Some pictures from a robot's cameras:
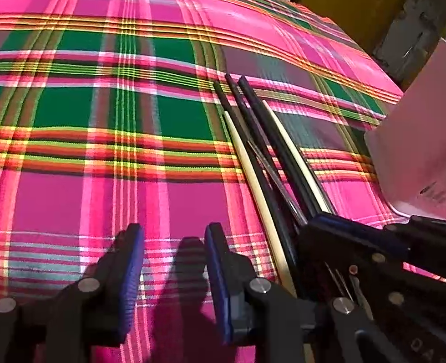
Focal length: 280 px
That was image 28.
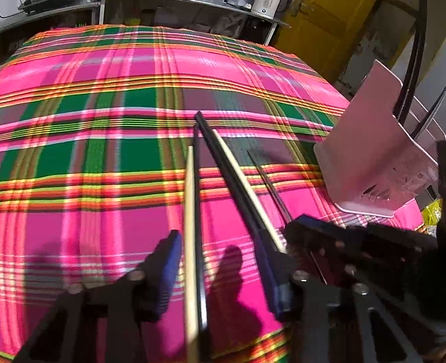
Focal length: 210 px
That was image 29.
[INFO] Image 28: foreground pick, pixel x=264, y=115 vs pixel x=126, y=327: Pixel x=126, y=327.
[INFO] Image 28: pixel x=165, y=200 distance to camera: 14.1 centimeters.
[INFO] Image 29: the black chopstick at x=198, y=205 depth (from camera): 15.1 centimeters.
